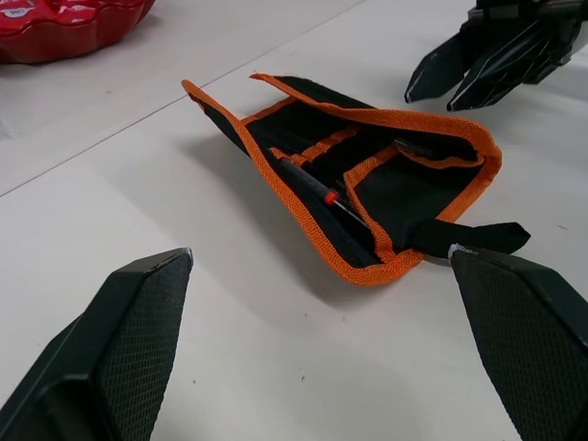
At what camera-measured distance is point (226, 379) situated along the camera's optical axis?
15.0 cm

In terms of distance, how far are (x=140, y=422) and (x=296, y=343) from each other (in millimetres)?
99

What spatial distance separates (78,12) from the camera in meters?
0.358

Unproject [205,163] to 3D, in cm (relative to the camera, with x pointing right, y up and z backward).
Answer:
(-5.9, 3.7, -25.1)

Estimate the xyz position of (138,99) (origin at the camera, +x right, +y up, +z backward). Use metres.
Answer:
(-0.131, 0.102, -0.318)

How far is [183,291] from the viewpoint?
9.7 cm

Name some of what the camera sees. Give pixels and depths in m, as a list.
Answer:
- slim tweezer (321, 189): 0.204 m

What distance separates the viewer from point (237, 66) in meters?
0.353

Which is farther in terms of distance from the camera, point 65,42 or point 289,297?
point 65,42

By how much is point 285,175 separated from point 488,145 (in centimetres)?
11.3

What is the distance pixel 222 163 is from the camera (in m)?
0.251

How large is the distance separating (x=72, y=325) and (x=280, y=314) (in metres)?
0.112

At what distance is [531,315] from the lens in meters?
0.070

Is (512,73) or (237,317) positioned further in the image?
(512,73)

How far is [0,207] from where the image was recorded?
22.8cm

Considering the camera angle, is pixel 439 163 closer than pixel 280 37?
Yes

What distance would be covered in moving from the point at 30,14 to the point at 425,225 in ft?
1.504

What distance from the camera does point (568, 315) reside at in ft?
0.208
